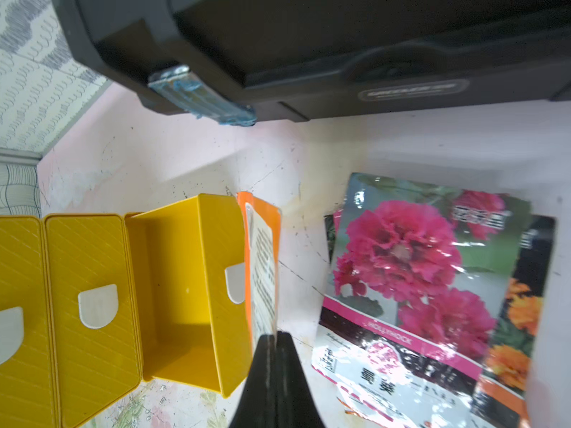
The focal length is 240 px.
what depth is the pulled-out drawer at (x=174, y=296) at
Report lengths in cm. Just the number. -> 34.3
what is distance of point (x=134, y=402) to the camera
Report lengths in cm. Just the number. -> 41.1
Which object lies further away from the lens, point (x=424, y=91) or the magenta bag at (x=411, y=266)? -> magenta bag at (x=411, y=266)
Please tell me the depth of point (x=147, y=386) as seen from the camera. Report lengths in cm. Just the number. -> 39.2
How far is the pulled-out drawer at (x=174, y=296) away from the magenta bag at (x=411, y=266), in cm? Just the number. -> 31.0
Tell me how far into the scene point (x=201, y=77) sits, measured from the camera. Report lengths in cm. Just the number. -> 13.8
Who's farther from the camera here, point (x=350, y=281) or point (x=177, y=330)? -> point (x=177, y=330)
